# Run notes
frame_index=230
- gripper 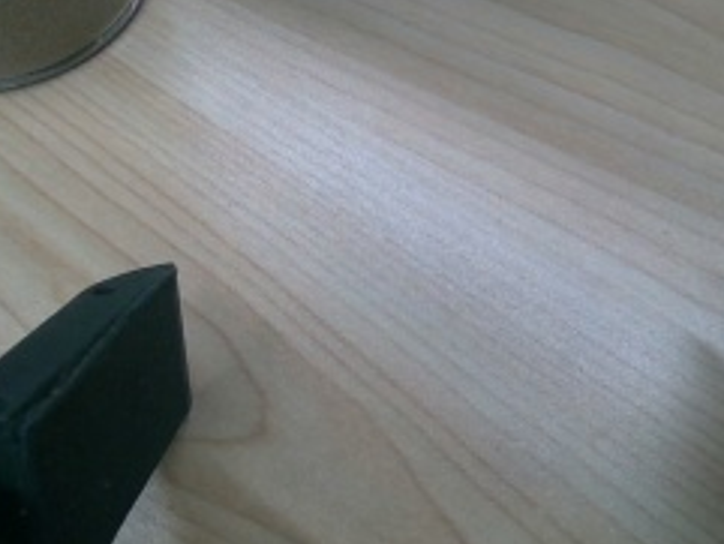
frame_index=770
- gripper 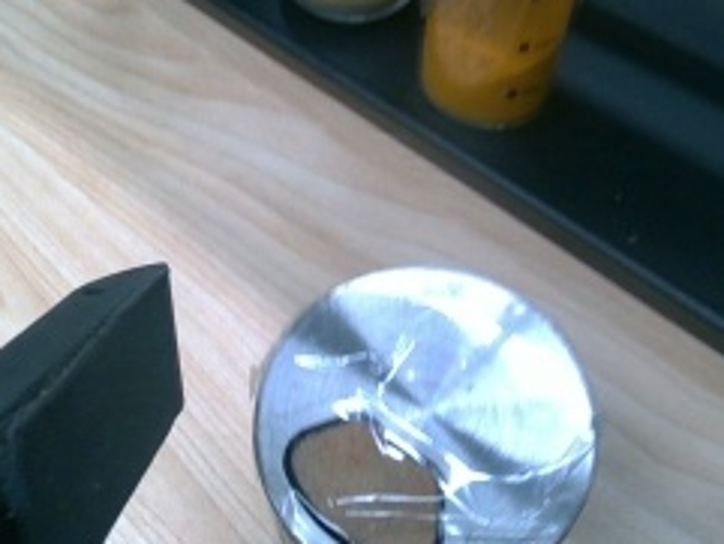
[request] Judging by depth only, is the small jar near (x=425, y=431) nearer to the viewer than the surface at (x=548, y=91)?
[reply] Yes.
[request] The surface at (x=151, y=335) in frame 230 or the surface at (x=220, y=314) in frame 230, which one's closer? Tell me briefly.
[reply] The surface at (x=151, y=335) in frame 230.
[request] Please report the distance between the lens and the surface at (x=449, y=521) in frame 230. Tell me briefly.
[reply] The depth is 8.5 cm.
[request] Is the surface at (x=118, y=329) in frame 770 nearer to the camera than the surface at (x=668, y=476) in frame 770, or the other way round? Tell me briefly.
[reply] Pretty sure it's the surface at (x=118, y=329) in frame 770.
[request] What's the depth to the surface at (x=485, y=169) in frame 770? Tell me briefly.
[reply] About 24.5 cm from the camera.
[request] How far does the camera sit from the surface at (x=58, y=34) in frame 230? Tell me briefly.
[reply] About 11.8 cm.
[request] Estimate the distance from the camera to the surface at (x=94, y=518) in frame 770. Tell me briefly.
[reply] I'd say 7.5 cm.
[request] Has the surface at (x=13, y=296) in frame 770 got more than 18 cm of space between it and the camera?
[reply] Yes.
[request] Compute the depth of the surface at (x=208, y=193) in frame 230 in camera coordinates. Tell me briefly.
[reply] Roughly 11.1 cm from the viewpoint.
